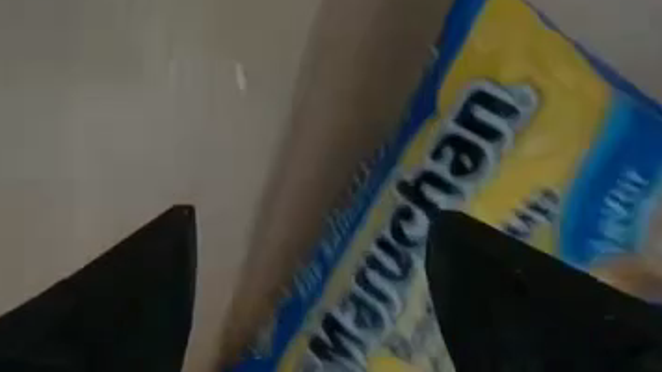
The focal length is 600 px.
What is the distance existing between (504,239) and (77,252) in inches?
3.63

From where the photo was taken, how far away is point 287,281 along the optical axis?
0.164 meters

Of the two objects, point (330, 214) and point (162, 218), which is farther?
point (330, 214)

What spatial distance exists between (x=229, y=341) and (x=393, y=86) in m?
0.082

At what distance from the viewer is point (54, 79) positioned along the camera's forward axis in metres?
0.110

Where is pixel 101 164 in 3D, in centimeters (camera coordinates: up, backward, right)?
(0.4, -12.4, -4.9)

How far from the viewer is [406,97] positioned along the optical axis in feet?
0.481

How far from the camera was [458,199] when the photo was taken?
121mm

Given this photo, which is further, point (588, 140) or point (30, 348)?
point (588, 140)

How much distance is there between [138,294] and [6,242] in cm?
7.2

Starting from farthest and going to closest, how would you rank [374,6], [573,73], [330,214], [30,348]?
[330,214] > [374,6] > [573,73] > [30,348]

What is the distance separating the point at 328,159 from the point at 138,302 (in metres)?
0.083

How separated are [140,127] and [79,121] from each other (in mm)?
13

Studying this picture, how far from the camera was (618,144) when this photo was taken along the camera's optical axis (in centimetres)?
11.3

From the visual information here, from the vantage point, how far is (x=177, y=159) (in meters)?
0.131

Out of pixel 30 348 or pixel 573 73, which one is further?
pixel 573 73

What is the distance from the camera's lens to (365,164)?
0.501 feet

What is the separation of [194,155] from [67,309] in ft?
0.229

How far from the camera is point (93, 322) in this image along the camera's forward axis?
6.3 centimetres

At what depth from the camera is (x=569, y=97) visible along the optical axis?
0.362 feet

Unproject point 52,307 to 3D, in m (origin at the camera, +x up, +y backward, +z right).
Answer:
(-0.014, -0.065, -0.031)

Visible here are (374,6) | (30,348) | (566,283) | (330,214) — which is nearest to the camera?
(30,348)

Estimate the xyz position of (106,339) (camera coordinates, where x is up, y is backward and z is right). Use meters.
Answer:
(-0.016, -0.061, -0.023)
